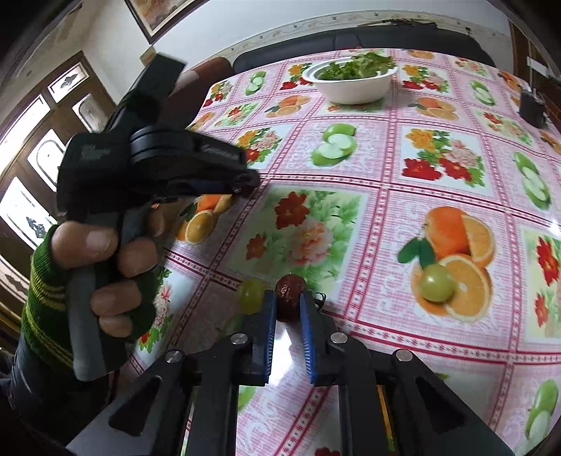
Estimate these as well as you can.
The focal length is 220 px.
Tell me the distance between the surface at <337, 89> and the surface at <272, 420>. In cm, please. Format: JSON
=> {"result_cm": 35.3}
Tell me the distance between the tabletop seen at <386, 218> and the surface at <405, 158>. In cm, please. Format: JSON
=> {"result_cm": 8.0}
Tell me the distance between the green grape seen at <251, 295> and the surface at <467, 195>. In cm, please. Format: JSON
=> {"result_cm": 19.4}
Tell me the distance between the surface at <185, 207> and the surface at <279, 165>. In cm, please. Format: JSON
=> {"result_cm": 13.2}
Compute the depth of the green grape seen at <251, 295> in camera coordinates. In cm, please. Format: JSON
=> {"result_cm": 13.8}
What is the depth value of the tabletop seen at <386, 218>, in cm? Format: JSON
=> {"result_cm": 15.4}
